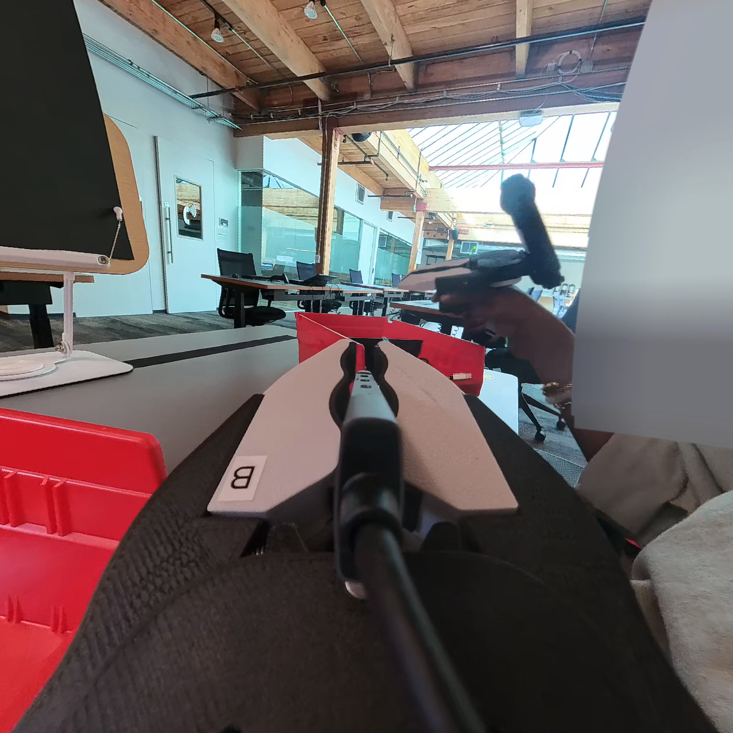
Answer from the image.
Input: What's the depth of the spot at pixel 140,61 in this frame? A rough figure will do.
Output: I'd estimate 12 feet.
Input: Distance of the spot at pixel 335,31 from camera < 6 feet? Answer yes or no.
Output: no
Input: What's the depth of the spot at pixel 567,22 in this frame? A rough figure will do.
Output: It's 10 feet away.
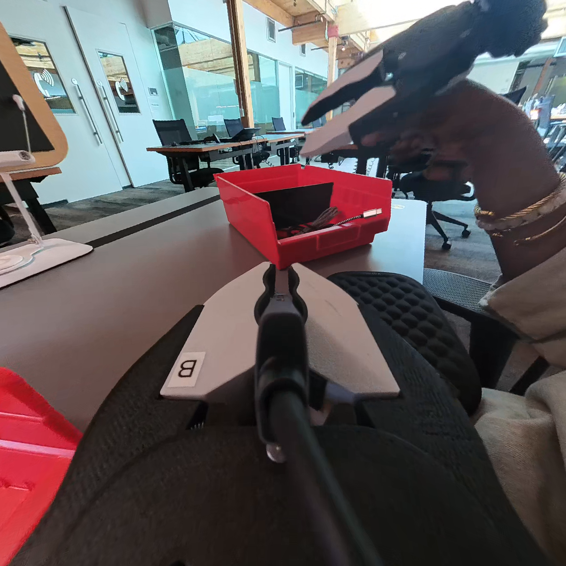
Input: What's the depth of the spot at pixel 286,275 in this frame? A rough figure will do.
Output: I'd estimate 1 foot.
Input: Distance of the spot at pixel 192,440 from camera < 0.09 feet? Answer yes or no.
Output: no
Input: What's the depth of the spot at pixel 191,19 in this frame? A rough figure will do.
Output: It's 14 feet away.
